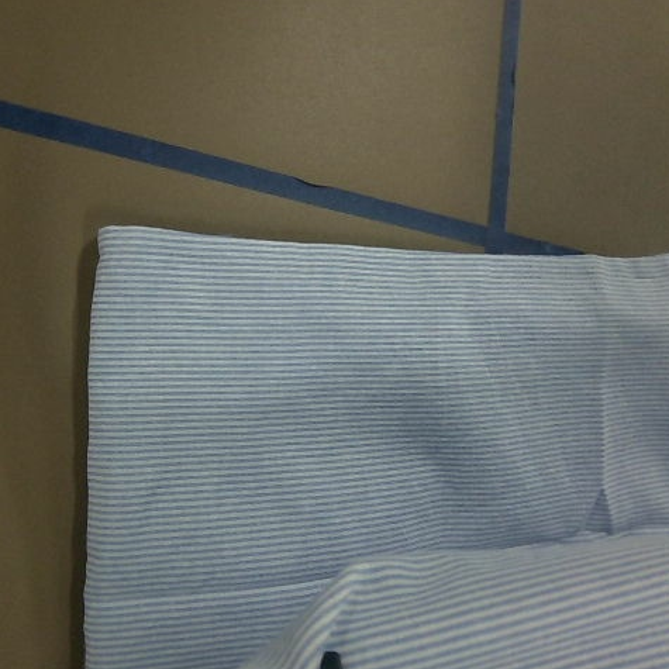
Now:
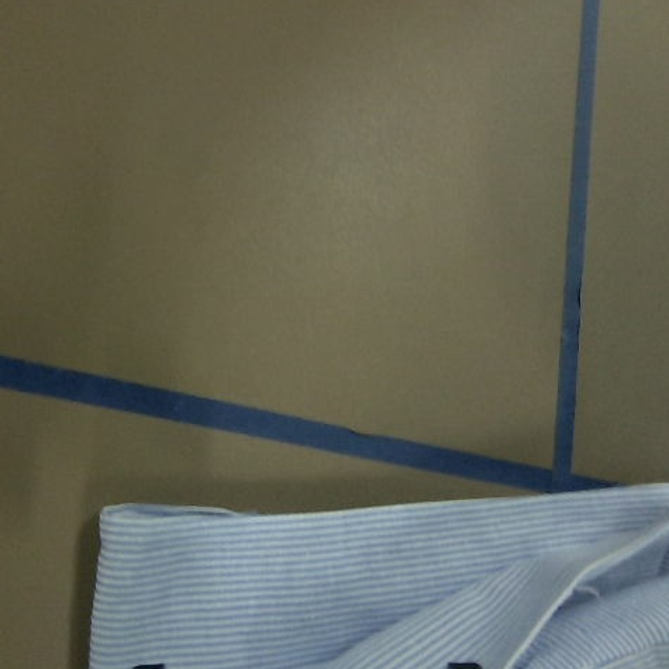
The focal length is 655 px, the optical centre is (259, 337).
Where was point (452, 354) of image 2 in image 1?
[394, 120]
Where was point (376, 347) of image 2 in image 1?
[323, 109]
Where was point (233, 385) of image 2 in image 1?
[193, 134]
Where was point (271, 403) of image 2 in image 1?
[228, 152]
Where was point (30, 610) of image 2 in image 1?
[23, 311]
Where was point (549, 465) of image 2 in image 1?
[484, 222]
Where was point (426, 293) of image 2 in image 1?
[368, 64]
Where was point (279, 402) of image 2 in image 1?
[236, 152]
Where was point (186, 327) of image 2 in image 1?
[149, 81]
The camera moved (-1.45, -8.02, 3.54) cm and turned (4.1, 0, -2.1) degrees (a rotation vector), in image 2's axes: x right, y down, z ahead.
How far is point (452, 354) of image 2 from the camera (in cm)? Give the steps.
In image 1: (394, 120)
Lens distortion: small
With the camera's turn undone = (394, 120) rotated by (-4.1, 0, 2.1) degrees = (398, 176)
Parallax in y = 176 − 354 = -178 px
Pixels from centre = 176 − 337 = -161 px
Depth = (focal length × move down − pixels from centre × move ahead) / parallax = (655 × (-8.02) − (-161) × 3.54) / (-178) = (-5253.1 − (-569.94)) / (-178) = -4683.16 / (-178) = 26.3 cm
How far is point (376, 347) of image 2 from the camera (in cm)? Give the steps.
In image 1: (323, 109)
Lens distortion: small
With the camera's turn undone = (323, 109) rotated by (-4.1, 0, 2.1) degrees = (329, 163)
Parallax in y = 163 − 347 = -184 px
Pixels from centre = 163 − 337 = -174 px
Depth = (focal length × move down − pixels from centre × move ahead) / parallax = (655 × (-8.02) − (-174) × 3.54) / (-184) = (-5253.1 − (-615.96)) / (-184) = -4637.14 / (-184) = 25.2 cm
